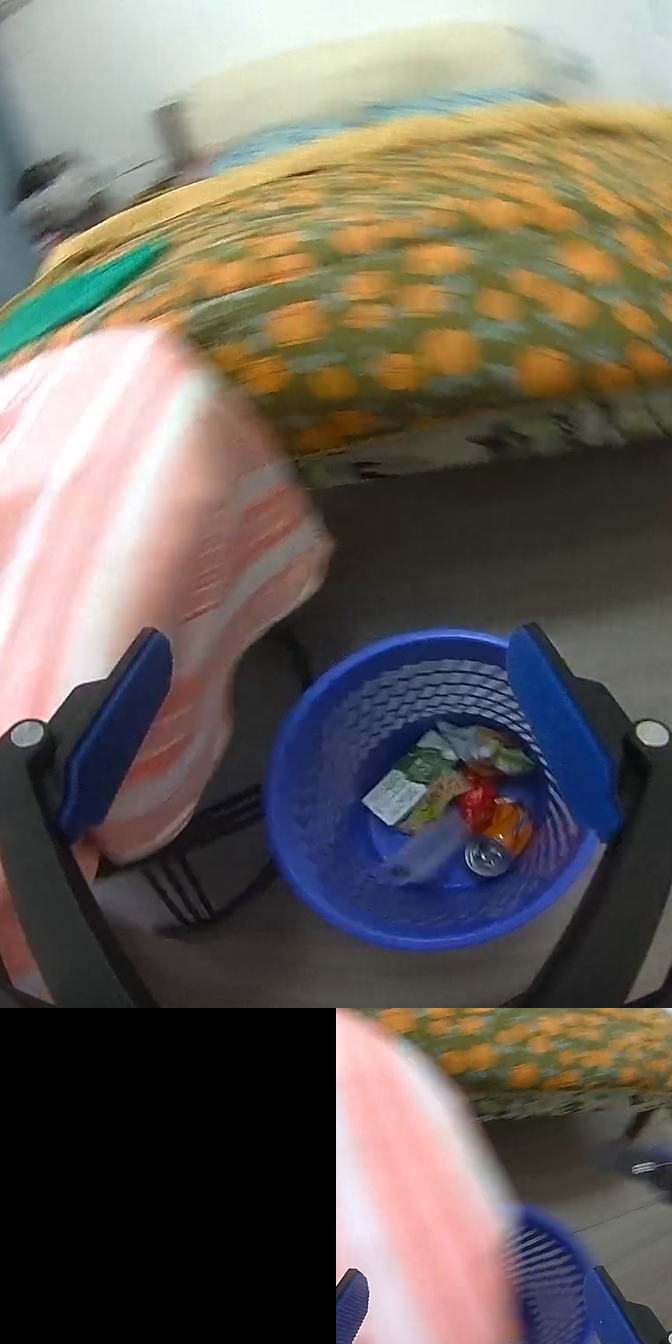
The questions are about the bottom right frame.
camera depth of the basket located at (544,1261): 0.527 meters.
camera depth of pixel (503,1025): 0.541 meters.
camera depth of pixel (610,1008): 0.739 meters.
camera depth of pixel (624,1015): 0.763 meters.
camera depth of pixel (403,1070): 0.270 meters.
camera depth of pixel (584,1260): 0.477 meters.
